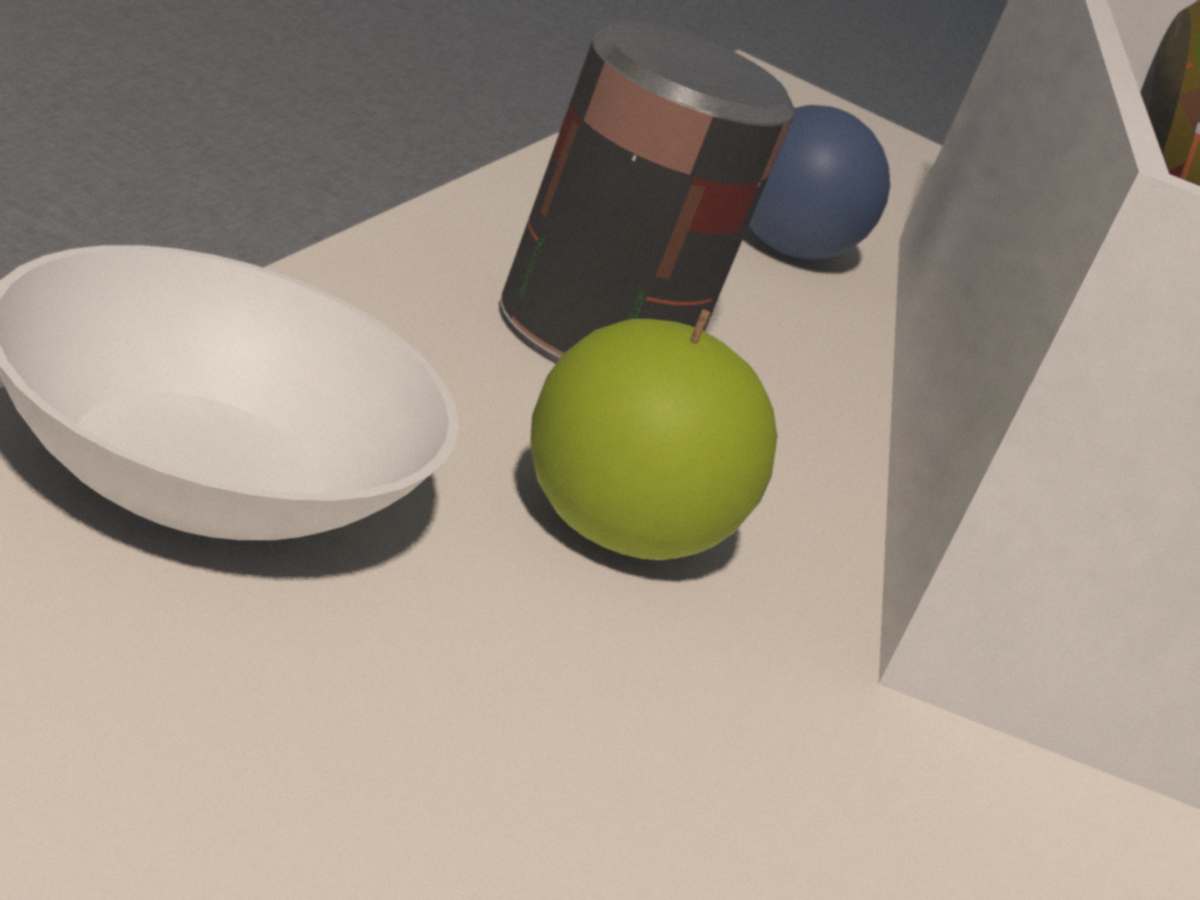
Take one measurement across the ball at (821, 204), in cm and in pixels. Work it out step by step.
Real span ≈ 6.3 cm
Edges: (801, 257), (856, 117)
Apparent span = √((856 - 801)² + (257 - 117)²) = 150 px
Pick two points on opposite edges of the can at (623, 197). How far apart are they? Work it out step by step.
Real span ≈ 7.2 cm
Edges: (546, 170), (742, 240)
Apparent span = √((742 - 546)² + (240 - 170)²) = 208 px
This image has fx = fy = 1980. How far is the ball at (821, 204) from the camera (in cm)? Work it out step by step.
Distance from the camera = focal length × real span / apparent span = 1980 × 6.3 / 150 = 83.2 cm
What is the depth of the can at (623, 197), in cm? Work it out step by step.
Distance from the camera = focal length × real span / apparent span = 1980 × 7.2 / 208 = 68.5 cm
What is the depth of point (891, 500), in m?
0.686
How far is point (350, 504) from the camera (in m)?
0.506
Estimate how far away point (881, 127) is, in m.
1.101
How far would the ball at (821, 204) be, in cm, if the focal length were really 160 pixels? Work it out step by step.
Distance from the camera = focal length × real span / apparent span = 160 × 6.3 / 150 = 6.7 cm
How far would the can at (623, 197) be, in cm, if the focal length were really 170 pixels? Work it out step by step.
Distance from the camera = focal length × real span / apparent span = 170 × 7.2 / 208 = 5.9 cm
